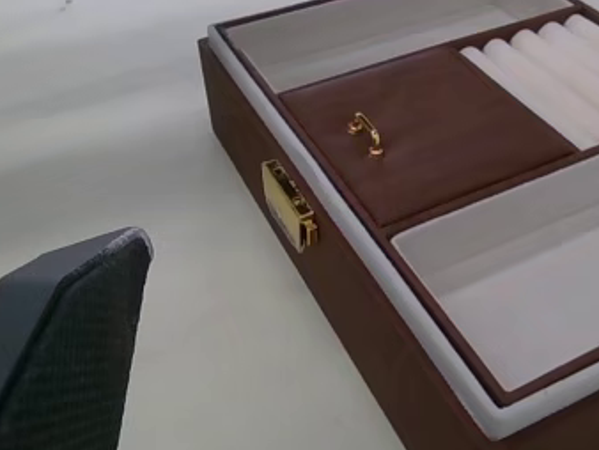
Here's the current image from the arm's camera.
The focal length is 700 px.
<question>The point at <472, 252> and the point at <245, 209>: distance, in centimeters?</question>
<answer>~11 cm</answer>
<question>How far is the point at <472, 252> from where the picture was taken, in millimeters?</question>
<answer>Depth: 216 mm.</answer>
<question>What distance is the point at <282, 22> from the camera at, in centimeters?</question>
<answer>Somewhere near 31 cm.</answer>
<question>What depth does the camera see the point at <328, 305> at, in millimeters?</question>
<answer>Roughly 243 mm from the viewpoint.</answer>
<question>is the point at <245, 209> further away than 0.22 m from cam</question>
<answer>yep</answer>
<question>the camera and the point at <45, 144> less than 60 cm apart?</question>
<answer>yep</answer>
